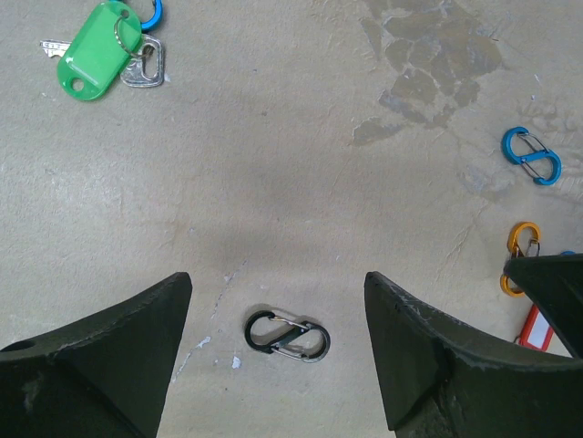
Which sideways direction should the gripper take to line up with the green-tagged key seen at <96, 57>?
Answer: Left.
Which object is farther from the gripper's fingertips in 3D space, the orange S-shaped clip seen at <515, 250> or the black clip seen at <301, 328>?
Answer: The orange S-shaped clip.
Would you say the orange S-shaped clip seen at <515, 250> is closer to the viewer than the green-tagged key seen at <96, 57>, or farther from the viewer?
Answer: Farther.
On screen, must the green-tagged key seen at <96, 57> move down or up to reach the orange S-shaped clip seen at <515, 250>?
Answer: Down.
